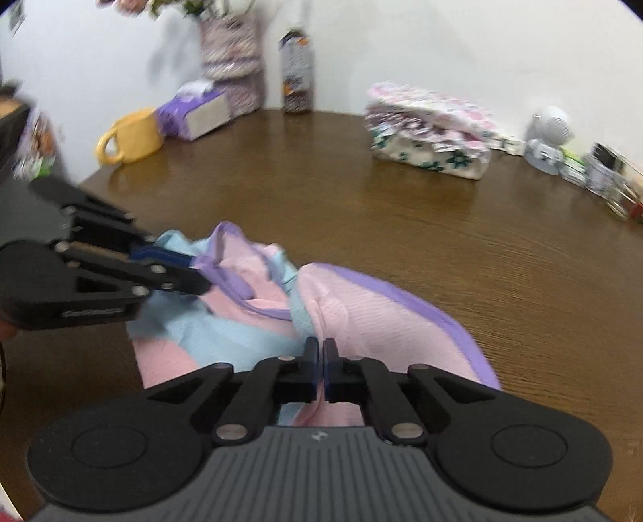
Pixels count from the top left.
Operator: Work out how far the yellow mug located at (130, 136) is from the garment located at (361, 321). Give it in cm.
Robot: 51.4 centimetres
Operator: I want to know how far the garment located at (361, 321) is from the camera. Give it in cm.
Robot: 21.0 centimetres
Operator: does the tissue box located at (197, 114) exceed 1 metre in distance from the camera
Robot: no
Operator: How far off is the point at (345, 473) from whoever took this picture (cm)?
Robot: 4.4 centimetres
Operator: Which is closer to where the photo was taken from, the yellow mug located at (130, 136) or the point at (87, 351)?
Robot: the point at (87, 351)
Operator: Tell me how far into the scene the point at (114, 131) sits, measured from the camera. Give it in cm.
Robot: 40.5 centimetres
